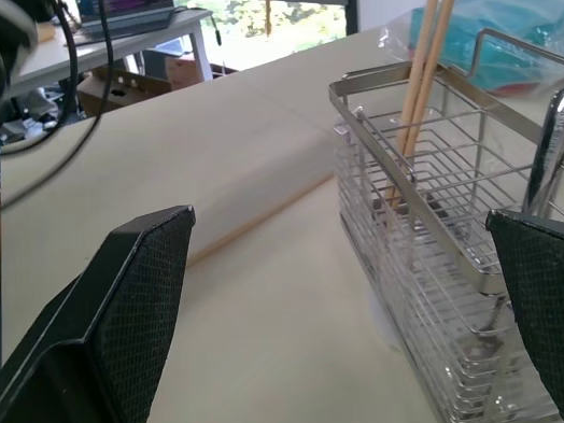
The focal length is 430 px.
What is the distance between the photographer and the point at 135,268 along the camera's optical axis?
68mm

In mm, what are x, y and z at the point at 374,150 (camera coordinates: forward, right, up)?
(226, 49, 33)

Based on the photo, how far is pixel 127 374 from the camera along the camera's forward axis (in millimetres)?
66

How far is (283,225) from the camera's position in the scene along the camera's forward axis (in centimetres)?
39.9

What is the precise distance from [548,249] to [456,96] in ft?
0.779

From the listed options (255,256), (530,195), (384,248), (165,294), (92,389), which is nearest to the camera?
(92,389)

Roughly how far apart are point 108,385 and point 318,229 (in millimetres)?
332

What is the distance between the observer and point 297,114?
1.925 ft

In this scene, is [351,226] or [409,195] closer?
[409,195]

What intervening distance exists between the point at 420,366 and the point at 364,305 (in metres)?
0.061

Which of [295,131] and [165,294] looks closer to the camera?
[165,294]

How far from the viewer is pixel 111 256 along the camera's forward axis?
7.0 cm

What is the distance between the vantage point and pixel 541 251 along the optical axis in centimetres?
8.1

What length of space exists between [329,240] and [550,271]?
298 millimetres

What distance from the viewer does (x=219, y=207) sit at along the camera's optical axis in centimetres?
43.4

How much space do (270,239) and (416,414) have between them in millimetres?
188

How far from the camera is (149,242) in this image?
74mm

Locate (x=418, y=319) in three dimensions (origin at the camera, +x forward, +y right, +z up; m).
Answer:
(0.253, 0.080, -0.063)

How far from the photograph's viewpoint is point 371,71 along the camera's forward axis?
0.986 feet

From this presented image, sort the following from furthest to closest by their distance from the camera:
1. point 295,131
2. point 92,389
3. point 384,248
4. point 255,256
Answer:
1. point 295,131
2. point 255,256
3. point 384,248
4. point 92,389

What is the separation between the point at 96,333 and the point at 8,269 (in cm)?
41.8

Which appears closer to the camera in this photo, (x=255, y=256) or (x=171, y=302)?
(x=171, y=302)

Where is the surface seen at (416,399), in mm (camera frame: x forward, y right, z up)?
(254, 79, -111)
